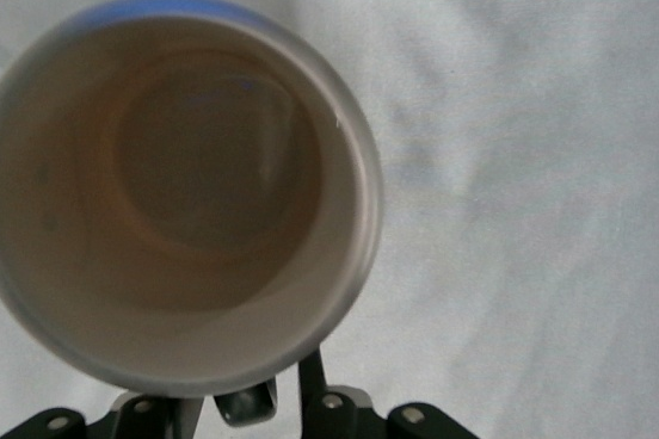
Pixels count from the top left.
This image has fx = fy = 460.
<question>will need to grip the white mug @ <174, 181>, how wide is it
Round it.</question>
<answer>9 centimeters.</answer>
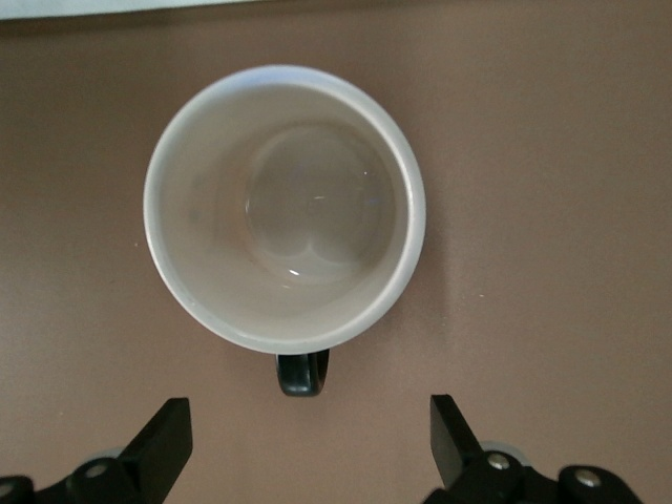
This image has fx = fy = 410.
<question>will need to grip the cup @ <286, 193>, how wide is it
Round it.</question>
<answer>10 centimeters.</answer>
